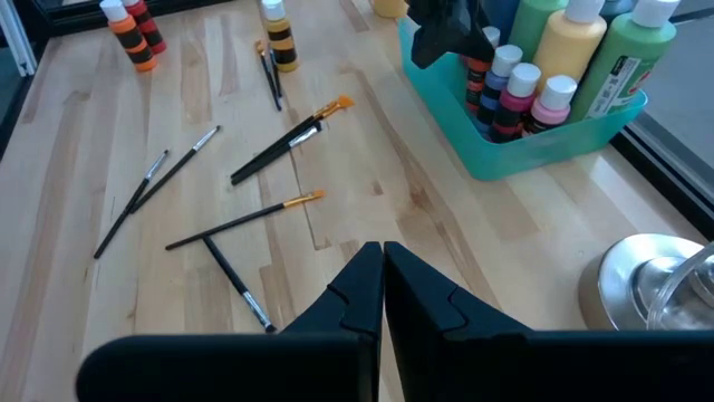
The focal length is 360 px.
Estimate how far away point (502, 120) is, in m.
0.38
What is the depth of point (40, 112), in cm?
51.5
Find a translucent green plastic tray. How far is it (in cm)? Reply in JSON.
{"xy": [494, 161], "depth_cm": 36.2}
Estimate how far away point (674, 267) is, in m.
0.28
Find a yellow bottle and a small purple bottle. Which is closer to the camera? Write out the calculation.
Yellow bottle: pixel (576, 26), depth ≈ 31.6 cm
Small purple bottle: pixel (509, 54), depth ≈ 36.1 cm
Compare the depths: 31.6 < 36.1
Closer to the camera: yellow bottle
